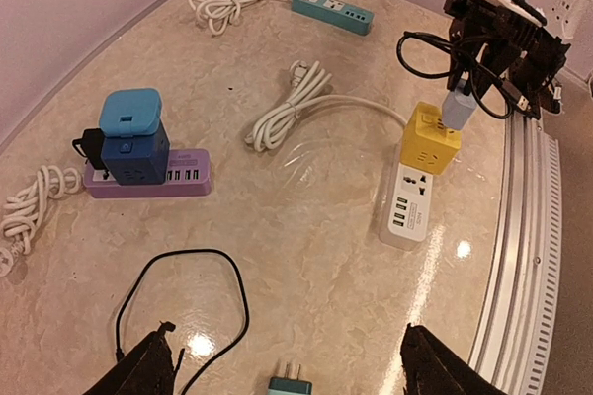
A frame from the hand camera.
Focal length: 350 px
Which way, right or left in the camera's view, would the purple power strip move if kicked on the side turned away from the plug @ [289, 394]?
Answer:
right
Which way must the camera pan, left or right, for the purple power strip to arrive at the middle of the frame?
Answer:
left
Rejecting the object shown lower in the frame, which of the purple power strip or the plug would be chosen?
Answer:
the purple power strip
